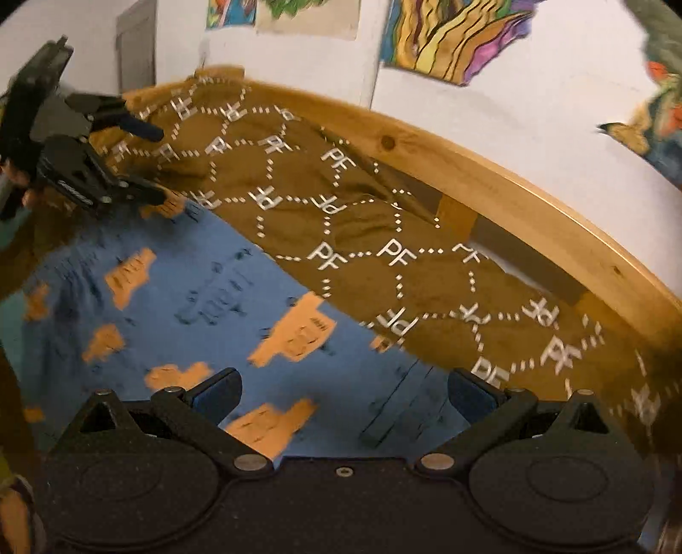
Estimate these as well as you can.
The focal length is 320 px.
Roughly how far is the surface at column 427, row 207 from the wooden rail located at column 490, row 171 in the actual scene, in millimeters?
91 millimeters
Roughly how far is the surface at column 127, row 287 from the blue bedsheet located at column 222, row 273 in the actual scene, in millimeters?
115 millimeters
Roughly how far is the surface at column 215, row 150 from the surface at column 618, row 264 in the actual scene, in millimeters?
486 millimeters
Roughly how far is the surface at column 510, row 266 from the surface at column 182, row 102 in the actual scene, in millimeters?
471 millimeters
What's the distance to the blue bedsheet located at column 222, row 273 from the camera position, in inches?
11.2 inches
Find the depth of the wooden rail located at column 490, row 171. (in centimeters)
30.7 centimeters
